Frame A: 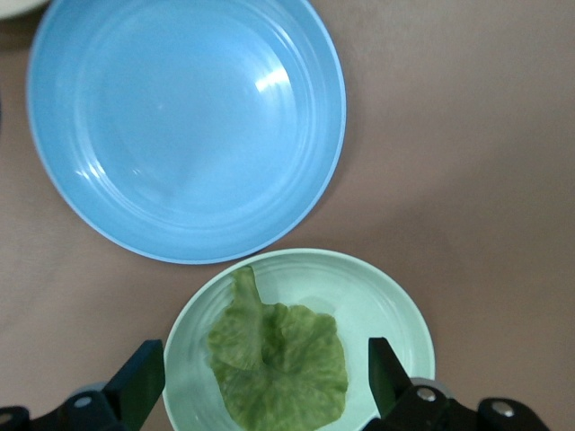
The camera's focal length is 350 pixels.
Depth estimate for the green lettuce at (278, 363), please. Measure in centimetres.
The picture puts the green lettuce at (278, 363) at a depth of 26.0 cm.
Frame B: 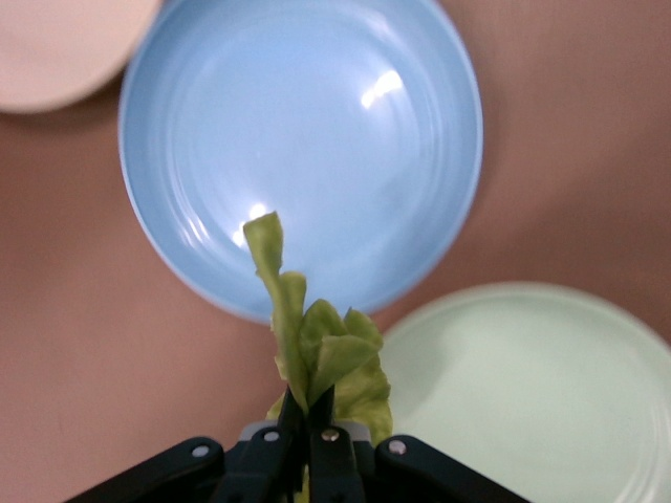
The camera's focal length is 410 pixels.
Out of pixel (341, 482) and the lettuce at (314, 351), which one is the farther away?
In this photo, of pixel (341, 482) and the lettuce at (314, 351), the more distant one is the lettuce at (314, 351).
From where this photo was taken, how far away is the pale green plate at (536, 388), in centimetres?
The depth at the pale green plate at (536, 388) is 23.6 cm.
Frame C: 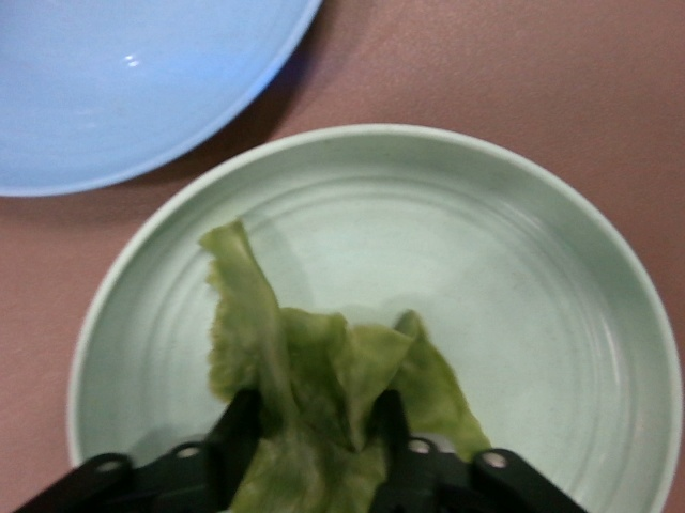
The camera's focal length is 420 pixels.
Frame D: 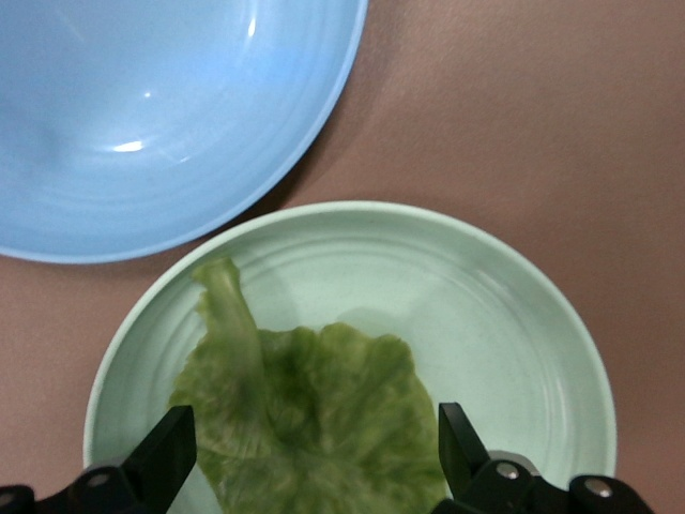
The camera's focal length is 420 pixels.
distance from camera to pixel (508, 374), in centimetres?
The distance between the camera and pixel (508, 374) comes out to 16.7 cm.
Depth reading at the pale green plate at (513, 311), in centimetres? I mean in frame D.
The depth of the pale green plate at (513, 311) is 15.9 cm.
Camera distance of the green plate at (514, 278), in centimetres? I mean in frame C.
From where the picture was taken, the green plate at (514, 278) is about 14.3 cm away.
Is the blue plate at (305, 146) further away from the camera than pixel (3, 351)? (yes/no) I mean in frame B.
No
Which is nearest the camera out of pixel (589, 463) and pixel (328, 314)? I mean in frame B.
Comparing pixel (589, 463) with pixel (328, 314), the nearer to the camera is pixel (328, 314).
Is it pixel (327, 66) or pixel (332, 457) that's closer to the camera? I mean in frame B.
Of the two, pixel (327, 66) and pixel (332, 457), the one nearest the camera is pixel (332, 457).
